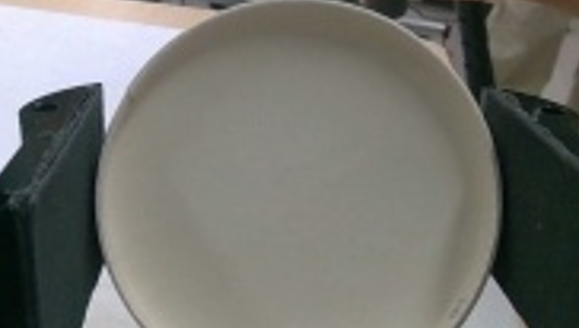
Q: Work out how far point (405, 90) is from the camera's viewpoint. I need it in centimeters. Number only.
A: 9.4
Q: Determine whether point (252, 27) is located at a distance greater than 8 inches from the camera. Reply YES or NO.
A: NO.
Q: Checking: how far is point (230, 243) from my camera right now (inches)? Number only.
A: 3.7
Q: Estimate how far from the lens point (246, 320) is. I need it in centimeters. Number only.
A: 9.2
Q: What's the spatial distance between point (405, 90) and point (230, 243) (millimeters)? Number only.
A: 31
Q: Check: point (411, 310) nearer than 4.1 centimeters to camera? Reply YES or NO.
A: NO.
